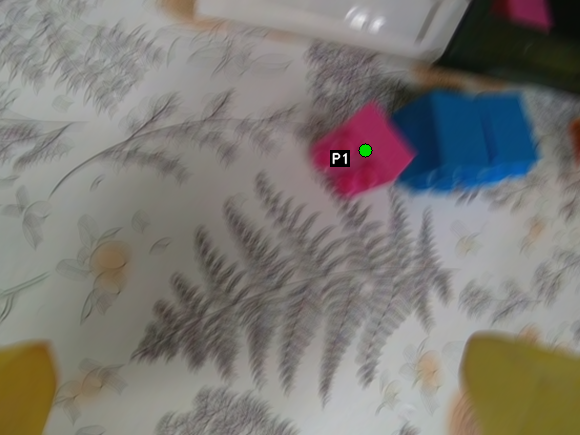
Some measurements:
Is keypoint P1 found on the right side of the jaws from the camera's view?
yes
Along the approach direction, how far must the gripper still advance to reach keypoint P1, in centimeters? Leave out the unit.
9.4
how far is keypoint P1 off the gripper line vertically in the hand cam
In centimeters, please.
up 2.0
